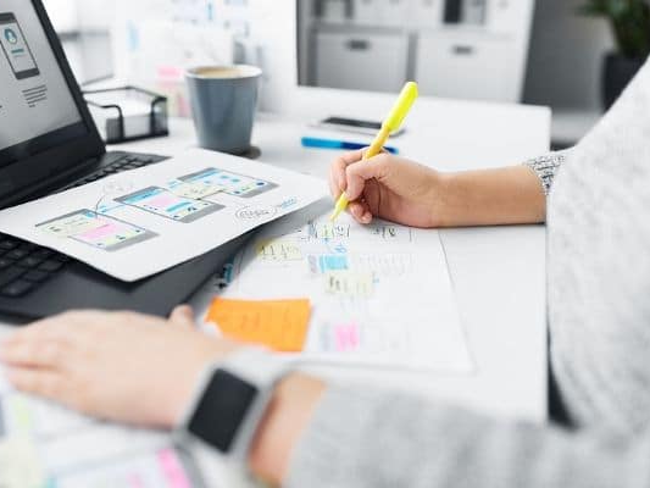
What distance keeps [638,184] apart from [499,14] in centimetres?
255

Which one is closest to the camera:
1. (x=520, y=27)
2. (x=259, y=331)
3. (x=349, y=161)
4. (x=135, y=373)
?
(x=135, y=373)

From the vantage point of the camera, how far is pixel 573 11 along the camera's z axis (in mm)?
3060

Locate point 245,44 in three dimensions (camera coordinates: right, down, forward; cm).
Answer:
(-13, -34, 113)

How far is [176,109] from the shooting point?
114 cm

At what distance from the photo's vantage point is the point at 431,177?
724 millimetres

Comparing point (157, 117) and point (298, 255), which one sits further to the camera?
point (157, 117)

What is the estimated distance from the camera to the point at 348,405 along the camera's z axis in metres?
0.38

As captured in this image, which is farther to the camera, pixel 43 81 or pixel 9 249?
pixel 43 81

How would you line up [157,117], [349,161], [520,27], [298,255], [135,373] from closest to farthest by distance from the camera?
[135,373] → [298,255] → [349,161] → [157,117] → [520,27]

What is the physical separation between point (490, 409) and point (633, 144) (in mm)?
231

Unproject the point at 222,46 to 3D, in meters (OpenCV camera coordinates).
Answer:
(-0.17, -0.32, 1.09)

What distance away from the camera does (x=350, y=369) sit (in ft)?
1.51

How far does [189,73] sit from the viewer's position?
92 centimetres

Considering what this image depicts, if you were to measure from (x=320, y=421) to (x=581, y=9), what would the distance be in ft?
9.78

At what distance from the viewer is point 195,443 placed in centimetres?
38

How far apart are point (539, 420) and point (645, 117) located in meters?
0.25

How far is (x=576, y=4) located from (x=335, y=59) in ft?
3.63

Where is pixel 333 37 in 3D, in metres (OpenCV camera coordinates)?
(0.04, -0.94, 3.06)

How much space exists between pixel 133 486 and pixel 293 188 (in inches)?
17.5

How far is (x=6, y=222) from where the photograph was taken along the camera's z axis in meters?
0.61

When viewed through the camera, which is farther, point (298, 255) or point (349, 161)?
point (349, 161)

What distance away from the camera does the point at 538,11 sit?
3091 millimetres
